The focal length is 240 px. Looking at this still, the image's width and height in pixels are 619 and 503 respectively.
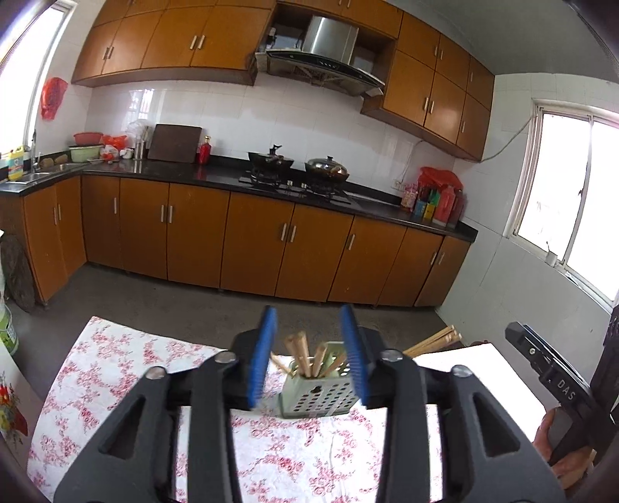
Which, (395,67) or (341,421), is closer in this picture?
(341,421)

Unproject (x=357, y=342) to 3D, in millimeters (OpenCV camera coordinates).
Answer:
(20, 38, 93)

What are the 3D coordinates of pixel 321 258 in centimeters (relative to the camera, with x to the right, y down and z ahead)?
(7.9, 4.7, 154.9)

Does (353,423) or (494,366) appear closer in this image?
(353,423)

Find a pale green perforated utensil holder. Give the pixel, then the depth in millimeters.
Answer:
(320,399), 313 millimeters

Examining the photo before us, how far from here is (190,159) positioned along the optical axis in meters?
1.561

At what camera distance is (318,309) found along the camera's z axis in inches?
66.75

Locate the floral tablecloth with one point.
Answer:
(116, 372)

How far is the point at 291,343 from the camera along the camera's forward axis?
0.652 feet

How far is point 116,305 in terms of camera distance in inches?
43.36

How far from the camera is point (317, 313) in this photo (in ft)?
5.418

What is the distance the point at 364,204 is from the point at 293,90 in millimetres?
1055

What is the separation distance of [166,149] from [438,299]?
2.635 meters

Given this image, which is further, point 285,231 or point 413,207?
point 413,207

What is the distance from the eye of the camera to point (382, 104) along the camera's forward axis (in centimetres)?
136.7

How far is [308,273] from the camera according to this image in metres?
1.581

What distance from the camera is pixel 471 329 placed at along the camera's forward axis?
1.593 meters

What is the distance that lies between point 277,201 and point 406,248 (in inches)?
37.96

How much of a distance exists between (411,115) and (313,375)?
69.83 inches
